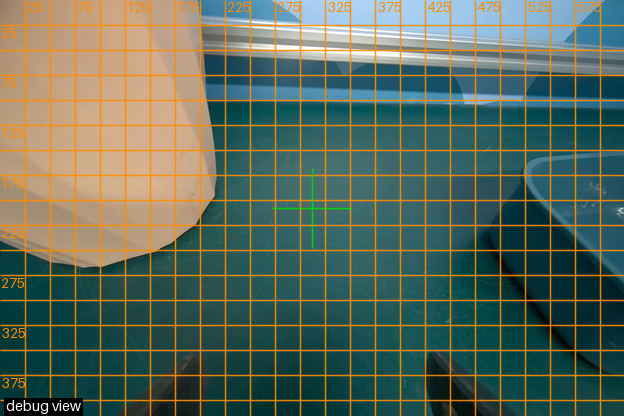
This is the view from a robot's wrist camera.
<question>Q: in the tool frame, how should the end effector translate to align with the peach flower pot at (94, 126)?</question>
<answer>Left: 9.9 centimeters, up: 7.6 centimeters</answer>
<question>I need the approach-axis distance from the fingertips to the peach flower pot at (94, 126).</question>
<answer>Approx. 4.8 centimeters</answer>
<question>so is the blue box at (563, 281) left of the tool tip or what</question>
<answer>Nope</answer>
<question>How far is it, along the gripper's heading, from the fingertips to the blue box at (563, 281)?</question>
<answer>Approx. 5.4 centimeters</answer>
